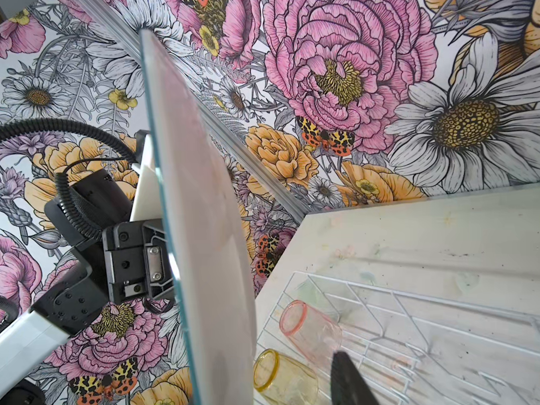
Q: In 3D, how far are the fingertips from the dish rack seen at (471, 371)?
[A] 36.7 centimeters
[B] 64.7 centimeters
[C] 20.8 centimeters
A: A
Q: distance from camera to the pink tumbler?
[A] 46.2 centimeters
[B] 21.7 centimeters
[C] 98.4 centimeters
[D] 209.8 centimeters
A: A
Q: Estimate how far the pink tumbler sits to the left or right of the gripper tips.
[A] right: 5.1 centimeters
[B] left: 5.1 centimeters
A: A
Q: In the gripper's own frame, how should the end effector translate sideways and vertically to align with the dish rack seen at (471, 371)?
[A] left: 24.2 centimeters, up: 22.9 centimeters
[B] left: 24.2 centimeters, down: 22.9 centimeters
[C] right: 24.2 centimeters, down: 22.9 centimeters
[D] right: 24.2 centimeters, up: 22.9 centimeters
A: C
